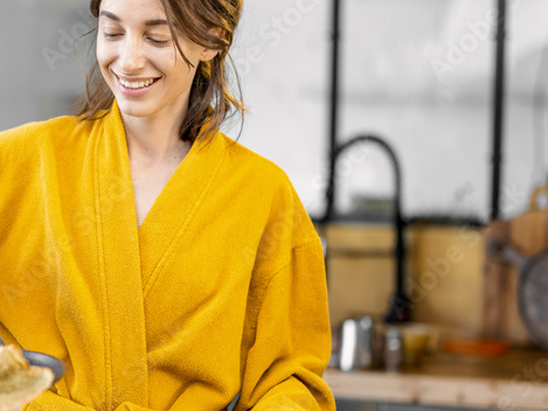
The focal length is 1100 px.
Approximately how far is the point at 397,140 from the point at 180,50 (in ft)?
5.67

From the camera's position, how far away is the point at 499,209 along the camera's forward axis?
10.2 ft

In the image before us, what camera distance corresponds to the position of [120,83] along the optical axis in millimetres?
1483

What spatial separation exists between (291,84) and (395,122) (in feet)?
1.05

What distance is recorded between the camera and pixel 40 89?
2724 mm

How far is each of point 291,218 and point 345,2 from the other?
5.48 ft

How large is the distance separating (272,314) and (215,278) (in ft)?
0.36

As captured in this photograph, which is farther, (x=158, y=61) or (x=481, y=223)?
(x=481, y=223)

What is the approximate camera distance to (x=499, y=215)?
3114mm

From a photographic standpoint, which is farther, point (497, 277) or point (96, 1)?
point (497, 277)

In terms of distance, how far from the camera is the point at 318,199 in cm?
319

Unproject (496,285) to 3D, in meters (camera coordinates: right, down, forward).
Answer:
(0.61, 0.22, 3.08)

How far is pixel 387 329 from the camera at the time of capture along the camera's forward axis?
9.24ft

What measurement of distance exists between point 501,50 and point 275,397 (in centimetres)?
183

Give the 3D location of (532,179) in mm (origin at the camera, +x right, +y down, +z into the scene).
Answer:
(707, -71, 3091)

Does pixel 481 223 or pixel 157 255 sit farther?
pixel 481 223

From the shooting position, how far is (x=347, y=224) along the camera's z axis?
10.4 ft

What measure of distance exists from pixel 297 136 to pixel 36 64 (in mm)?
844

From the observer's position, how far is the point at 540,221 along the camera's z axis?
3.05 meters

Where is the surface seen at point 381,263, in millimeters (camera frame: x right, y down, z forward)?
(304, 165, 3149)

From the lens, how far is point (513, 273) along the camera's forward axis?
3.07 m
